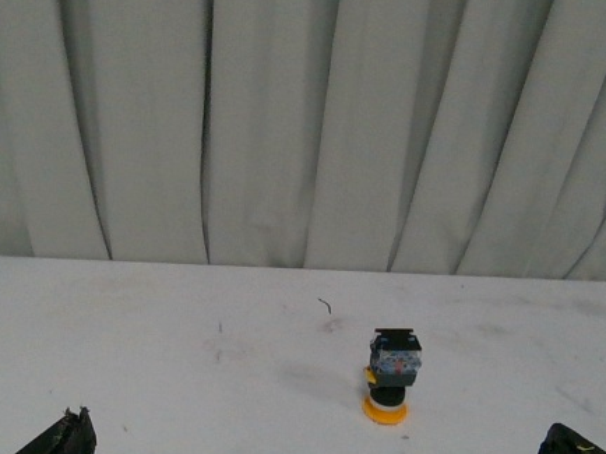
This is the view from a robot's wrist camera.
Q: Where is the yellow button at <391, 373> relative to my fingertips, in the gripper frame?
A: 9.8 centimeters right, 20.5 centimeters down, 28.0 centimeters forward
